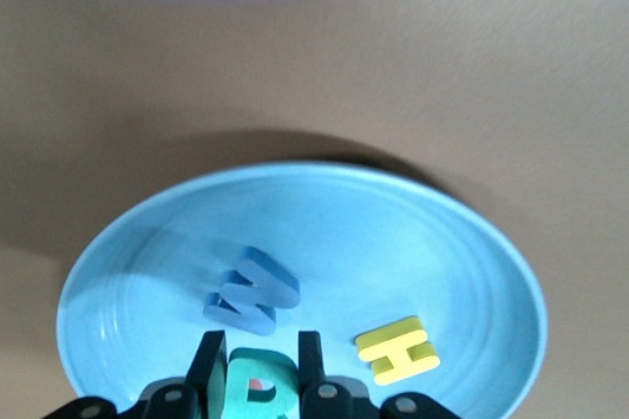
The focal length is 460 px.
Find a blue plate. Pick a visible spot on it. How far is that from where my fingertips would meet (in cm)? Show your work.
Where the fingertips would meet: at (261, 353), depth ≈ 16.4 cm
Blue plate: at (379, 249), depth ≈ 18.2 cm
Ahead = object depth - fingertip depth = 18.2 - 16.4 = 1.8 cm
Right of the fingertips ≈ 4.6 cm
Down from the fingertips ≈ -3.5 cm
Straight-line distance = √(ahead² + right² + down²) = √(1.8² + 4.6² + (-3.5)²) = 6.1 cm
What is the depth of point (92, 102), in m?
0.153
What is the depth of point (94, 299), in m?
0.180
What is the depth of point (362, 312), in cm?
20.0
